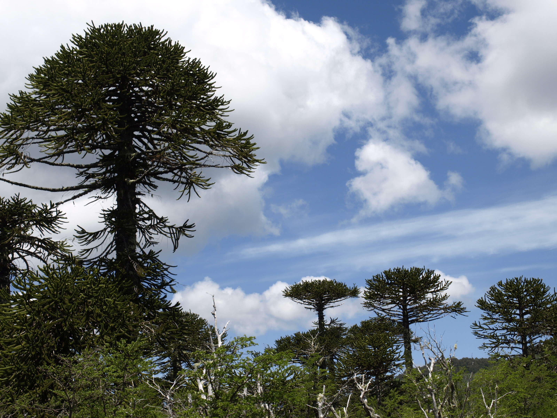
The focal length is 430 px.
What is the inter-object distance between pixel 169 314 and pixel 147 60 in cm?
870

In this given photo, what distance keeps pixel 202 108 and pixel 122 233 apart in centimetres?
550

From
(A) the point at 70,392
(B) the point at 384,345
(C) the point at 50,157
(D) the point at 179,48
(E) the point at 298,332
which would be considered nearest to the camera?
(A) the point at 70,392

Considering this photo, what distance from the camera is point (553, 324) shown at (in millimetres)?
23766

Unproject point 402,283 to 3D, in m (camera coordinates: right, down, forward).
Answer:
(8.07, 4.86, 27.59)

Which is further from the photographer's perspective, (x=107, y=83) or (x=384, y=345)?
(x=384, y=345)

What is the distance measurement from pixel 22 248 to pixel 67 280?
248 inches

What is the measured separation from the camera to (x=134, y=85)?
1505 centimetres

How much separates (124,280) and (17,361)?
3.49 metres

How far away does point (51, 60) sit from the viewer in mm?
15797

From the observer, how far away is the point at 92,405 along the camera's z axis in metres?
10.2

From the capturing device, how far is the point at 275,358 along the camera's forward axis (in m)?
9.85

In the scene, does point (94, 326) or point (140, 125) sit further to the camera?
point (140, 125)

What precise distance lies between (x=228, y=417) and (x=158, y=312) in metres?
5.46

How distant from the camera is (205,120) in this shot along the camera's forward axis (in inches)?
589

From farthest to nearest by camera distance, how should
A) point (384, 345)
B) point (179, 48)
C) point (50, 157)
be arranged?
point (384, 345) → point (179, 48) → point (50, 157)

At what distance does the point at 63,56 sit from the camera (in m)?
15.6

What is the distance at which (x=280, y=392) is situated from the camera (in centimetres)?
1002

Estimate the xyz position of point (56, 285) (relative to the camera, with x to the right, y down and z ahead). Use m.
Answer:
(-5.92, 2.05, 11.34)

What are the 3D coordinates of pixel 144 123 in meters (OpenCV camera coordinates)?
(-4.65, -2.99, 14.80)

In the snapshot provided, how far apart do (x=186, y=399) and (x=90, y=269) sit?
5011mm

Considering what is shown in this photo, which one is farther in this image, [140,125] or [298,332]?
[298,332]

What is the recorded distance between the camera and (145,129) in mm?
15273
